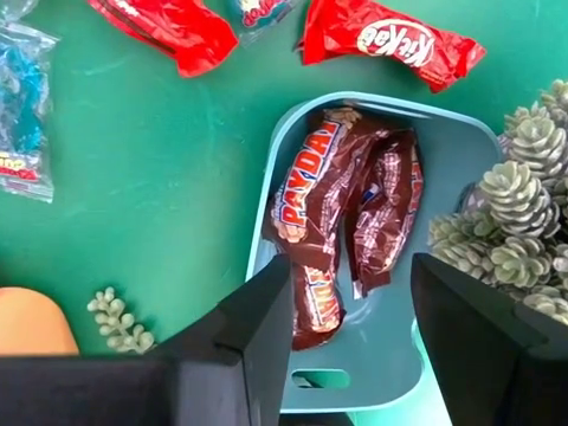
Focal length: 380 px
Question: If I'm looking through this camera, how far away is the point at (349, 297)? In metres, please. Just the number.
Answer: 0.234

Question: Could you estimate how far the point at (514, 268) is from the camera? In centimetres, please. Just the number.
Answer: 12.8

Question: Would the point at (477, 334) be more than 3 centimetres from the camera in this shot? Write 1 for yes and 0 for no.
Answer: 1

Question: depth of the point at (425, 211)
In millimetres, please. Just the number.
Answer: 208

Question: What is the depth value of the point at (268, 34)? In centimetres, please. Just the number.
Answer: 18.1

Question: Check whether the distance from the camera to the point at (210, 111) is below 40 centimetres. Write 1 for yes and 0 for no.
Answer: 1

